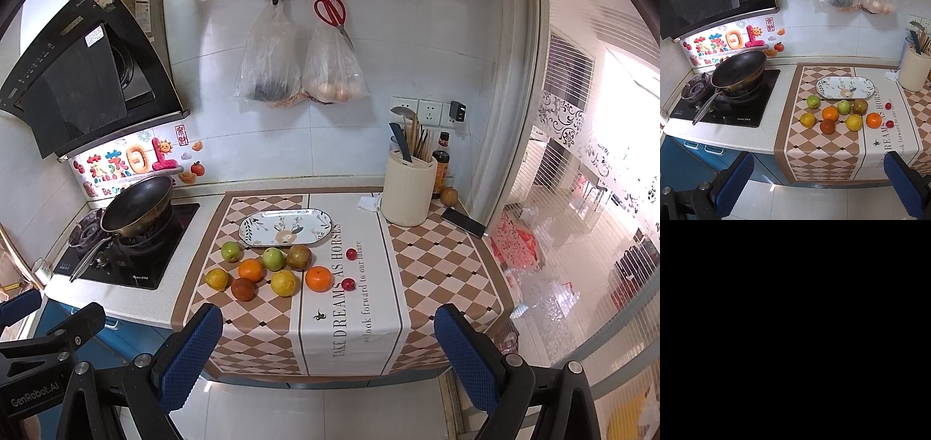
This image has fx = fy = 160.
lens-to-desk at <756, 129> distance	26 inches
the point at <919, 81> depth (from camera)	23 inches
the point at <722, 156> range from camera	30 inches
